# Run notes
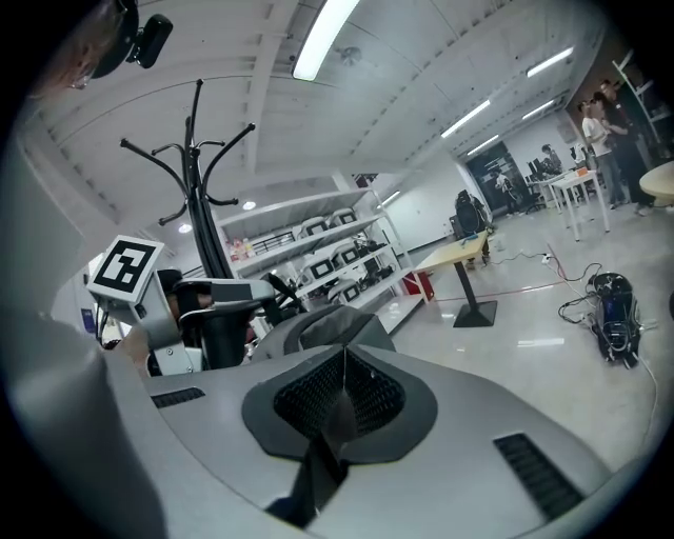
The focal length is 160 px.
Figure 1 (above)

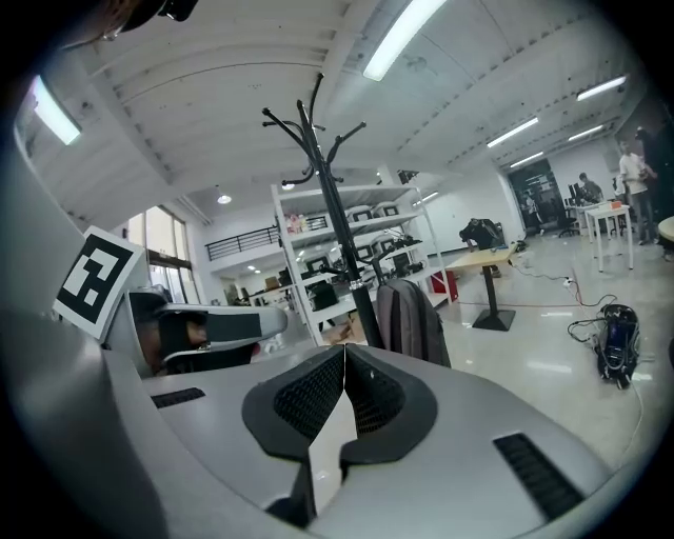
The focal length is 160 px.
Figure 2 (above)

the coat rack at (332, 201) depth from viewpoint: 0.44 metres
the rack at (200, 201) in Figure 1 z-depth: 0.27 metres
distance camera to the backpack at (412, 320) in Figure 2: 0.33 metres
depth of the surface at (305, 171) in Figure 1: 2.26 metres
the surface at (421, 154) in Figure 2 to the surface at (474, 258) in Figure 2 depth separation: 1.54 metres
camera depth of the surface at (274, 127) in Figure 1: 1.45 metres
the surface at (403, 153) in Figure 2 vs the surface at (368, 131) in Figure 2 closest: the surface at (368, 131) in Figure 2
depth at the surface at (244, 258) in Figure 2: 5.21 metres
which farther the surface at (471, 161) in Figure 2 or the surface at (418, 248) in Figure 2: the surface at (471, 161) in Figure 2
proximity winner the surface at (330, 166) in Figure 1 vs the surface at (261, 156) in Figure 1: the surface at (261, 156) in Figure 1
